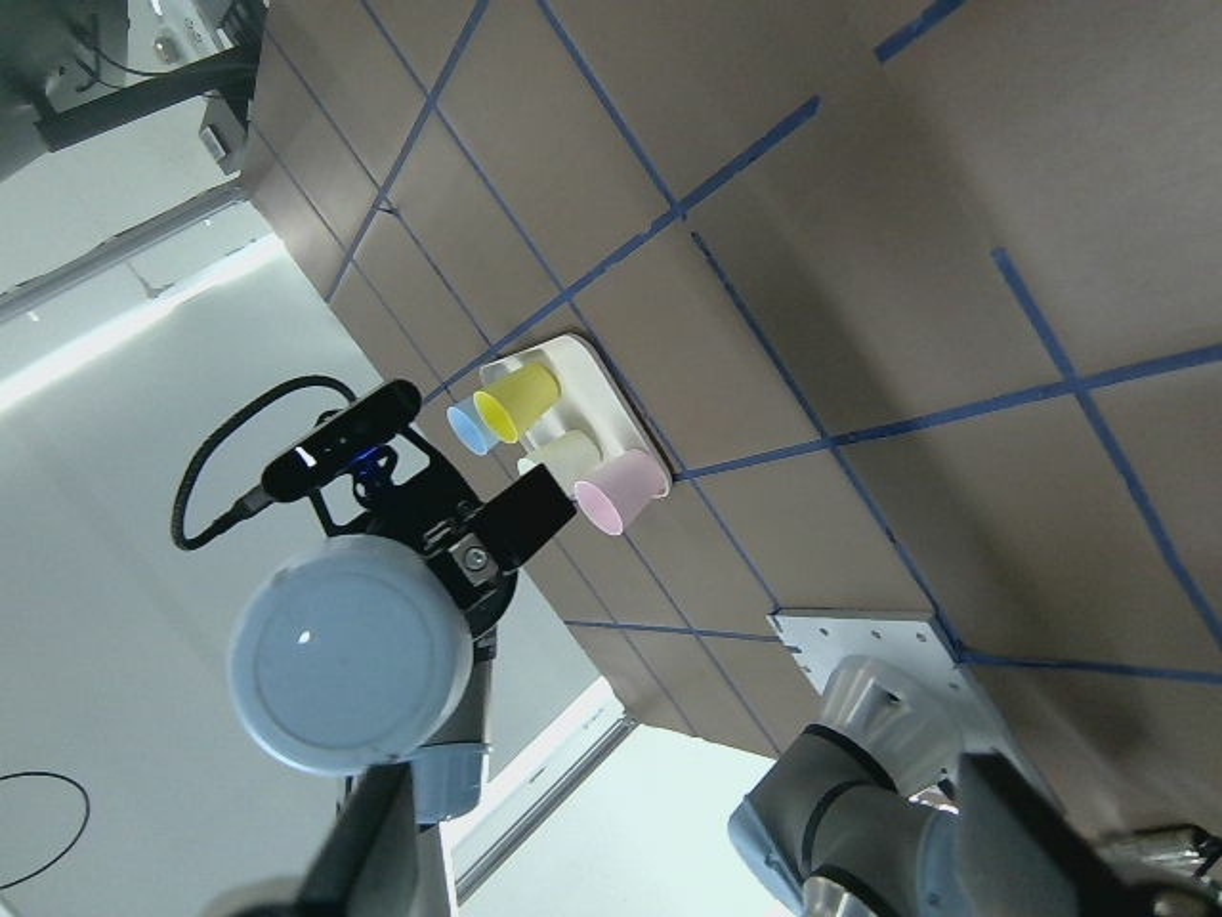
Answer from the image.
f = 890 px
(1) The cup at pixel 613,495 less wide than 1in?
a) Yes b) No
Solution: b
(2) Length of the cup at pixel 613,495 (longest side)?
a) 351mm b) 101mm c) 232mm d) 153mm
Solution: b
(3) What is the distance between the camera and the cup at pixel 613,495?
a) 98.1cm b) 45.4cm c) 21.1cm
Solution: a
